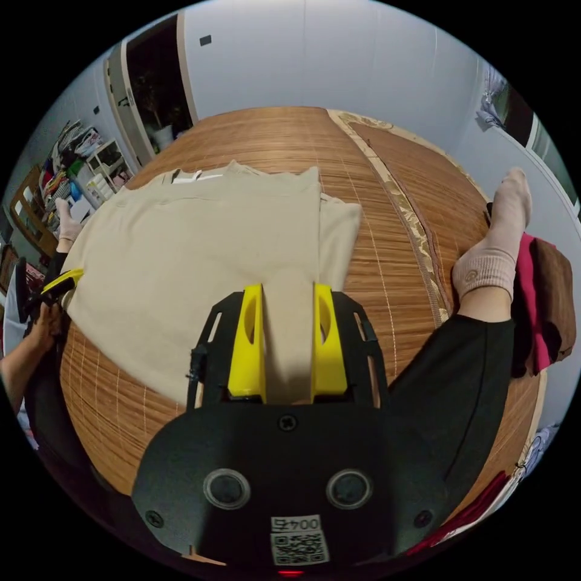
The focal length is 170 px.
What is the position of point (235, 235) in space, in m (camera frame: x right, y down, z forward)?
(-0.087, -0.089, 0.238)

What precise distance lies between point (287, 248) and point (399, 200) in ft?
1.074

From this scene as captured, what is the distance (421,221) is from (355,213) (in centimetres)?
20.1

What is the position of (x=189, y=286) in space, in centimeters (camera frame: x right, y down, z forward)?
(-14.1, -1.2, 20.6)

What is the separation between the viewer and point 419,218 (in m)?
0.305

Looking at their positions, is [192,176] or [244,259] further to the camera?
[192,176]

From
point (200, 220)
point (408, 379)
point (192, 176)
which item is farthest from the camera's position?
point (192, 176)

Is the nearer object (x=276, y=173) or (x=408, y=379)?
(x=408, y=379)

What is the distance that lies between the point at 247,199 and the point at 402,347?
1.148 ft

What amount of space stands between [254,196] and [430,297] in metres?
0.359

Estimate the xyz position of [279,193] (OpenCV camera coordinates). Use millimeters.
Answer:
(-24, -183, 275)

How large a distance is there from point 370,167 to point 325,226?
34.4 centimetres

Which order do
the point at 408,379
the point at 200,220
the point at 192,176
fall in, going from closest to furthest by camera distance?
the point at 408,379 < the point at 200,220 < the point at 192,176

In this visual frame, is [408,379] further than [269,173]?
No

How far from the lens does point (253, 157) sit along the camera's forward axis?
1.261 ft

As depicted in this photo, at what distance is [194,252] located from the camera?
0.748 ft

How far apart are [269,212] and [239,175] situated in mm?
174

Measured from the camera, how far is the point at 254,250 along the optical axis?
225 millimetres

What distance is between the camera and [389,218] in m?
0.295

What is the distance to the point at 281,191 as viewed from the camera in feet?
0.916

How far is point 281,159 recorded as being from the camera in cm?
37.4

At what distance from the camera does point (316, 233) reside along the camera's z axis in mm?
226

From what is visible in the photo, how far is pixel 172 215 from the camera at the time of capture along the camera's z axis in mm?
264
